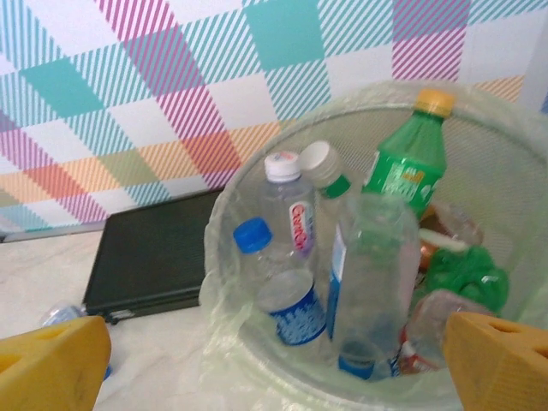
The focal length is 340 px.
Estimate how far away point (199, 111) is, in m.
0.531
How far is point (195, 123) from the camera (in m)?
0.550
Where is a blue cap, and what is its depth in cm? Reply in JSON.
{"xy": [252, 235], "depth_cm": 27.3}
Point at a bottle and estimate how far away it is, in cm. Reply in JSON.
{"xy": [409, 164], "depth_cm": 27.5}
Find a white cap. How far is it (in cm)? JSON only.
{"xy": [282, 169], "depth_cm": 29.7}
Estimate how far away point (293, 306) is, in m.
0.279
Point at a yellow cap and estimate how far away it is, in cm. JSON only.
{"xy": [434, 102], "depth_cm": 27.6}
